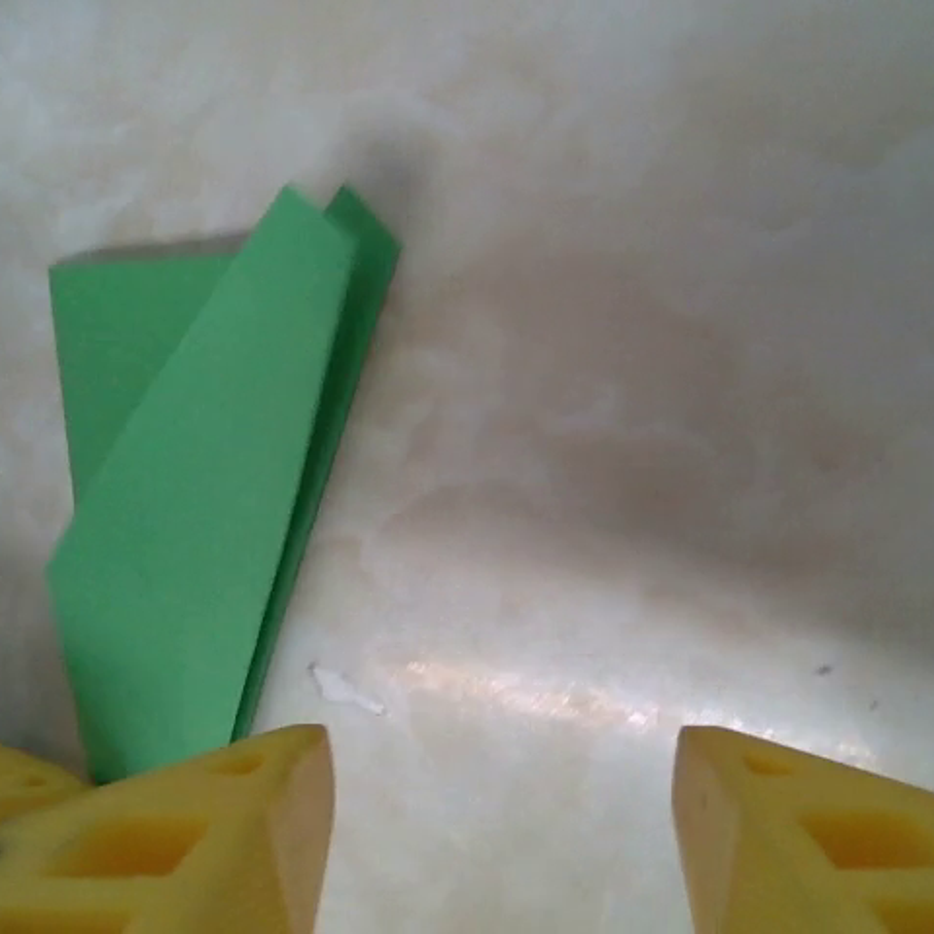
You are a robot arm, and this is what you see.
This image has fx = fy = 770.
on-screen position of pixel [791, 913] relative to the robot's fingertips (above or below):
below
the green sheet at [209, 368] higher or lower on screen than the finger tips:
higher
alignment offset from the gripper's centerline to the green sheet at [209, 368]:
left 0.051 m, then up 0.031 m
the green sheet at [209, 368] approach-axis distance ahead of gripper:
0.060 m
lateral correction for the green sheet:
left
